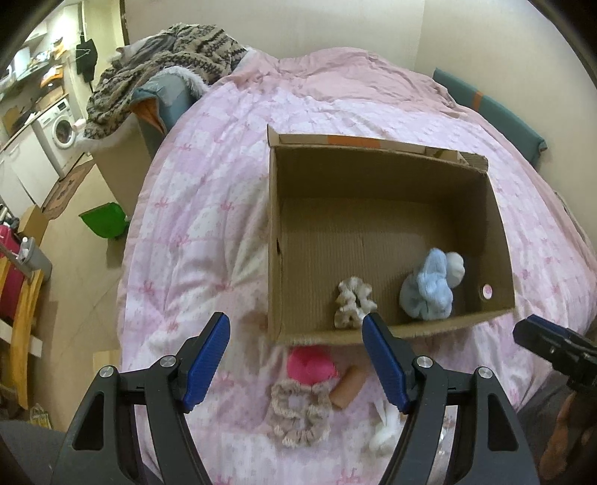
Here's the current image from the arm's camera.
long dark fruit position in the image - not in the image
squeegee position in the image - can't see any squeegee
pixel of the cardboard box - (373, 175)
small cream scrunchie (x, y) - (353, 300)
larger beige scrunchie pixel - (300, 414)
measured depth of the tan roll - 213 mm
